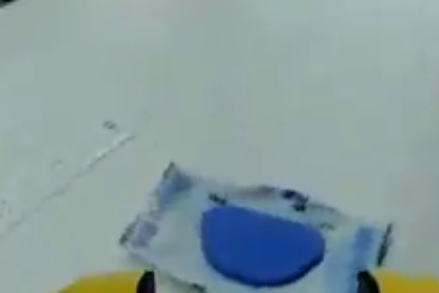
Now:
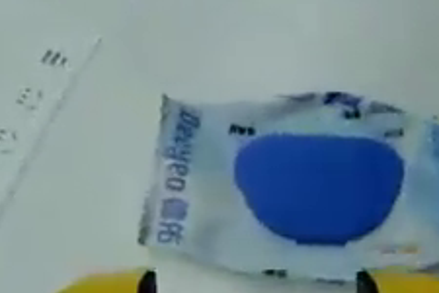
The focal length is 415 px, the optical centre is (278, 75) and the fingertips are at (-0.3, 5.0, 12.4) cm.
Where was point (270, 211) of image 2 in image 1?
[214, 252]
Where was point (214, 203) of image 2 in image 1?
[178, 235]
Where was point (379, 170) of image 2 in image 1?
[304, 246]
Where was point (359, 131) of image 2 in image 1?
[301, 219]
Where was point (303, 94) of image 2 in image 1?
[268, 186]
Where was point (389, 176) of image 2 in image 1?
[311, 253]
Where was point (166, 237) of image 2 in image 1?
[138, 244]
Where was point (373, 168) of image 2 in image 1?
[301, 245]
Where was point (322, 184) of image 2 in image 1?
[259, 245]
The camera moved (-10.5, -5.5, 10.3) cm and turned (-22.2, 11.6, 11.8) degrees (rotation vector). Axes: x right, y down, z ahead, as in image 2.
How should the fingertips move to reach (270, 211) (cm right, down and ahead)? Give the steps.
In image 1: (214, 252)
Lens distortion: noticeable, but triangulation still works here
Corrected for the turn = (214, 252) rotated by (22.2, -11.6, -11.8) degrees = (154, 103)
Parallax in x = 154 − 270 = -116 px
Pixels from centre = 154 − 278 = -124 px
Depth = (focal length × move right − pixels from centre × move ahead) ÷ parallax = (415 × (-10.5) − (-124) × 10.3) ÷ (-116) = (-4357.5 − (-1277.2)) ÷ (-116) = -3080.3 ÷ (-116) = 26.6 cm
Right of the camera ≈ -0.5 cm
Down from the camera ≈ 9.1 cm
From the fingertips = (right, down, depth) − fingertips = (-0.5, 9.1, 26.6) − (-0.3, 5.0, 12.4) = (-0.2, 4.1, 14.2) cm
Is that point where the fingertips would close? no
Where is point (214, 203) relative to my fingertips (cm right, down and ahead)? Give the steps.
In image 1: (178, 235)
Lens distortion: too large to triangulate
Depth by eye ≈ 26.3 cm
Right of the camera ≈ -4.2 cm
Down from the camera ≈ 8.5 cm
From the fingertips = (right, down, depth) − fingertips = (-4.2, 8.5, 26.3) − (-0.3, 5.0, 12.4) = (-3.9, 3.5, 13.9) cm
Is that point where the fingertips would close? no
